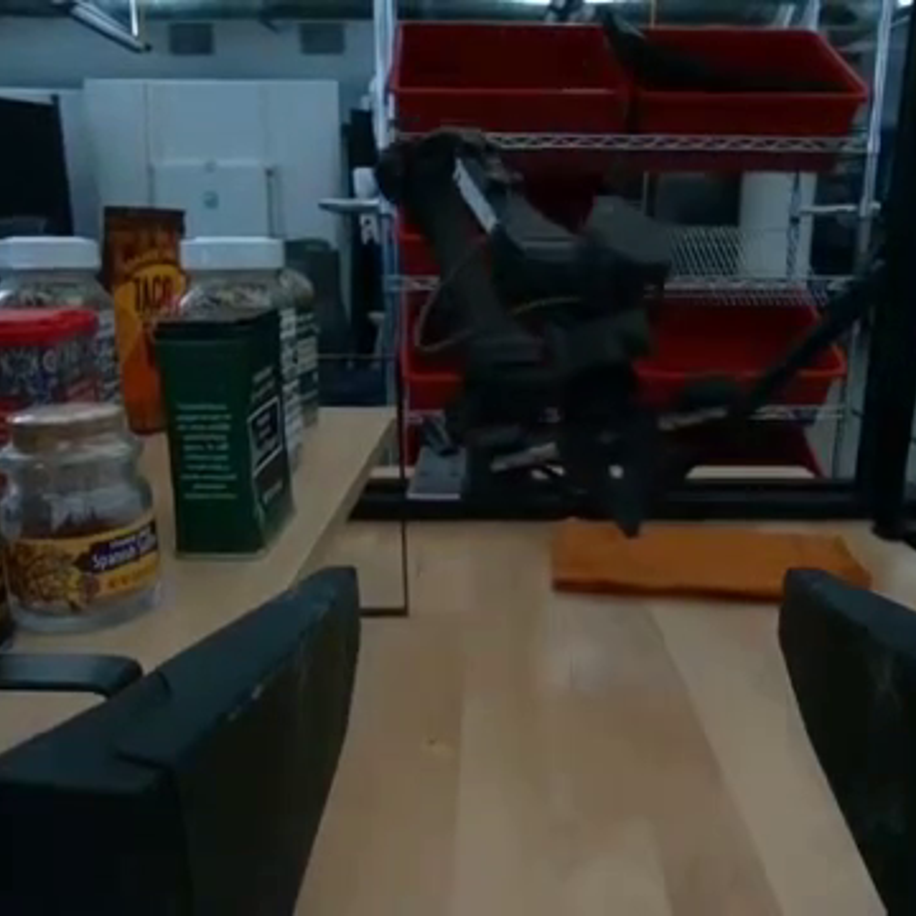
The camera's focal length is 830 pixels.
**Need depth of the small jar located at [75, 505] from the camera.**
22 centimetres

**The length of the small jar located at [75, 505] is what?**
6 centimetres

